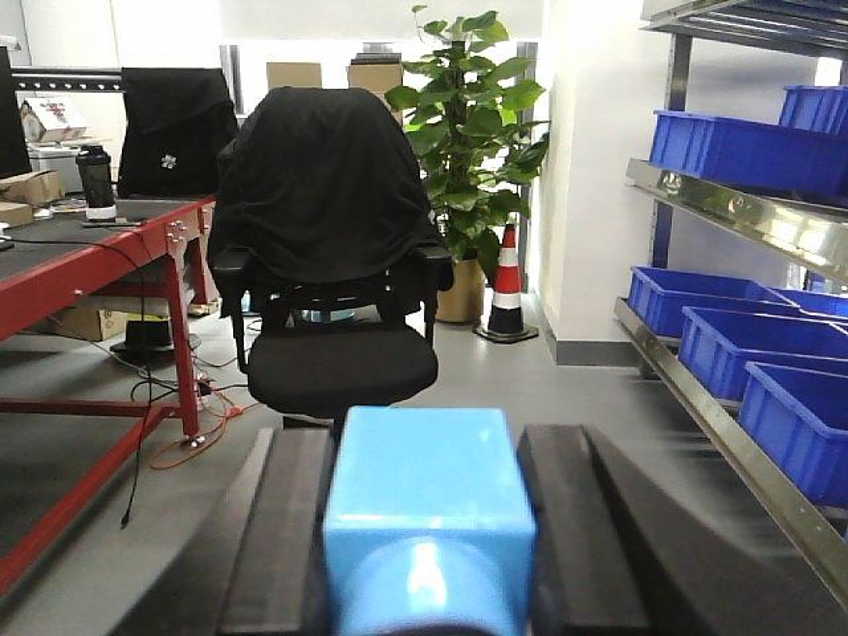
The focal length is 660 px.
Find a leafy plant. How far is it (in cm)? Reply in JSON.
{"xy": [478, 153], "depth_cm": 295.8}
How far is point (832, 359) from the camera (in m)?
1.612
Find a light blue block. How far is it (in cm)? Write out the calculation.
Position in the image: (431, 526)
Edges: (325, 521), (533, 521)
Size in the image = 533 - 325 = 208 px
Real size ≈ 2.7 cm
Depth = focal length * real size / size in the image = 660 * 2.7 / 208 = 8.6 cm
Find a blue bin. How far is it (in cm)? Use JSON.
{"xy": [793, 414], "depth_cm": 134.1}
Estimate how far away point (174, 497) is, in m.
1.906
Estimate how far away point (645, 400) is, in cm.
240.7
